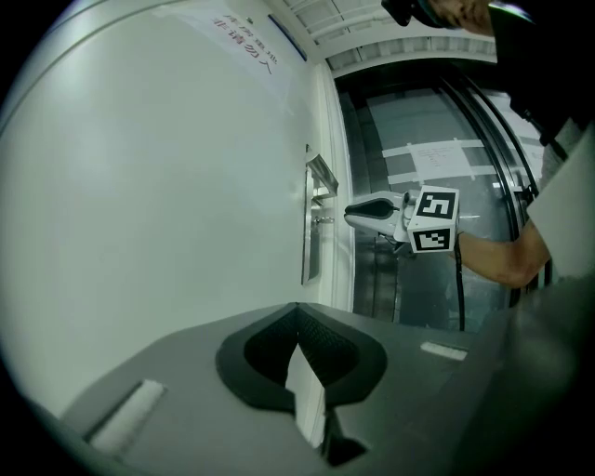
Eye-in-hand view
Give the depth of the point at (302, 287) relative to the camera. Report lengths in centimeters. No need to be exact. Say it as you would aloud. twenty-seven centimetres
Do you think the point at (311, 355) or the point at (278, 144) is closer to the camera? the point at (311, 355)
Compute the norm of the vector from the point at (380, 219) to the point at (370, 285). Report lengths in centimeters. No need to be exact. Say it as you would aloud. forty-two centimetres
